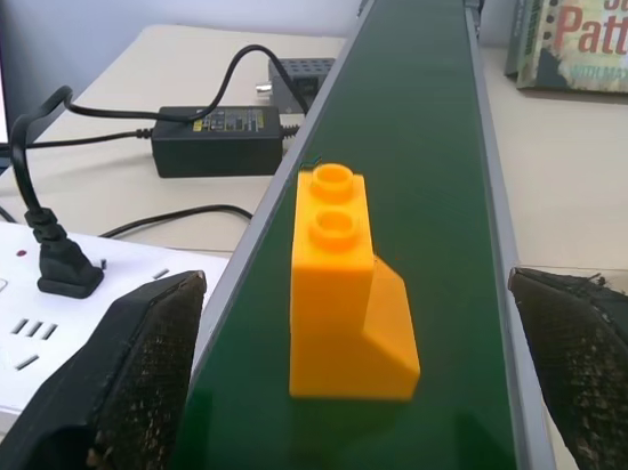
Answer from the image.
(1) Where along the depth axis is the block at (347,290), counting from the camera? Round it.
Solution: 9 centimeters
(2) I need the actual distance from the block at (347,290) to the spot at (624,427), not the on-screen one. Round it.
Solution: 5 centimeters
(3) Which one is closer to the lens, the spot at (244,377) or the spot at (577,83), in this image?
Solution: The spot at (244,377)
